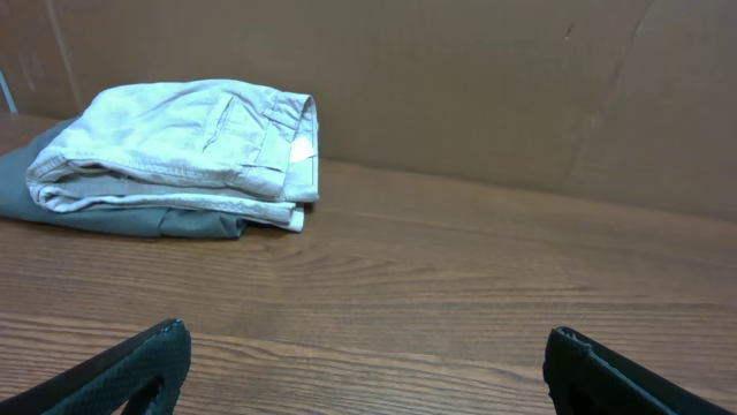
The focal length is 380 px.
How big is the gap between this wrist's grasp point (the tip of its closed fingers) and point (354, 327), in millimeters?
234

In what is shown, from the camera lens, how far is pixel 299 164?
49.1 centimetres

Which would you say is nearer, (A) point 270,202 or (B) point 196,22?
(A) point 270,202

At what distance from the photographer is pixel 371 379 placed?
10.97 inches

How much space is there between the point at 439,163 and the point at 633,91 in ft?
1.030

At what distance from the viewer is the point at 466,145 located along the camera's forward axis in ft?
2.026

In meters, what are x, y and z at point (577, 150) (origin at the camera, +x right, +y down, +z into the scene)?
(0.349, -0.097, 0.624)

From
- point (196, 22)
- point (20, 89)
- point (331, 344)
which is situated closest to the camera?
point (331, 344)

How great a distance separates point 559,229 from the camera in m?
0.529

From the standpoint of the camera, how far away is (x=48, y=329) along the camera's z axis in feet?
0.889

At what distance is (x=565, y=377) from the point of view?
0.282 feet

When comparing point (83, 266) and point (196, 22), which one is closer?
point (83, 266)

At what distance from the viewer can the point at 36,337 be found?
26.4 cm

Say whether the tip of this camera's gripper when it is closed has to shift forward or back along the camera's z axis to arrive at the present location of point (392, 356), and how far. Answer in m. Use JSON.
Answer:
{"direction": "forward", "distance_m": 0.204}

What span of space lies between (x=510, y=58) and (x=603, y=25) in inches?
5.16

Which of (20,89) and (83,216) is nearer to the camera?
(83,216)

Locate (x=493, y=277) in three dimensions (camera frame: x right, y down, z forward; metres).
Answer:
(0.136, 0.076, 0.412)

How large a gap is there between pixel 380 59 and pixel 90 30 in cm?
40.9

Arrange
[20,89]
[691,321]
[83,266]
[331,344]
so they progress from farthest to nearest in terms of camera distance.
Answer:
[20,89]
[691,321]
[83,266]
[331,344]

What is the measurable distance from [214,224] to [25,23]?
0.439 metres

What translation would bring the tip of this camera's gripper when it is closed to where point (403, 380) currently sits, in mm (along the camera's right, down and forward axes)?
(26, 97, 187)

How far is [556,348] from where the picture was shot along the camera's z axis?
0.090 metres

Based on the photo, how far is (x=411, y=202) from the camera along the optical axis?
1.750 ft

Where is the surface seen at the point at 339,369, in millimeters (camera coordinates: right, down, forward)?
(-23, 122, 282)

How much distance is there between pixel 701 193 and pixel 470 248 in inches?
20.90

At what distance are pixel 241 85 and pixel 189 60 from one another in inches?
3.82

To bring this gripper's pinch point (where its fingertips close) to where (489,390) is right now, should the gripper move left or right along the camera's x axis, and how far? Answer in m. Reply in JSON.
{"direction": "right", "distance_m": 0.094}
